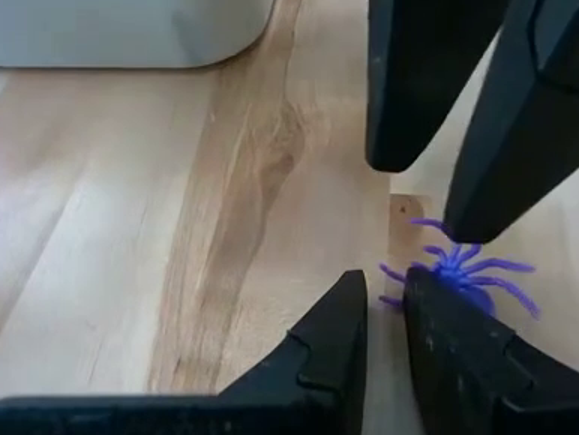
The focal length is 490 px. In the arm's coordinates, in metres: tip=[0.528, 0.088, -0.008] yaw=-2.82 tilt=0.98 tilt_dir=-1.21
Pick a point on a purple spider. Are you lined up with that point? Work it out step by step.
Purple spider: pixel (465, 275)
Spot straight below the gripper: (388, 299)
Gap right in the image ~ 0.019 m
Gap up in the image ~ 0.005 m
Image right, in the arm's axes = (cos(yaw), sin(yaw)) = (cos(-2.82), sin(-2.82)) = (-0.949, -0.316)
Image up, in the arm's axes = (-sin(yaw), cos(yaw)) = (0.316, -0.949)
Move = gap right * image right + gap up * image up = 0.019 * (-0.949, -0.316) + 0.005 * (0.316, -0.949) = (-0.016, -0.011) m
Target = tip + move = (0.528, 0.088) + (-0.016, -0.011) = (0.512, 0.077) m
Distance to move = sqrt((-0.016)**2 + (-0.011)**2) = 0.019 m
Lined up (within 0.02 m)? 0.019 < 0.02, so yes
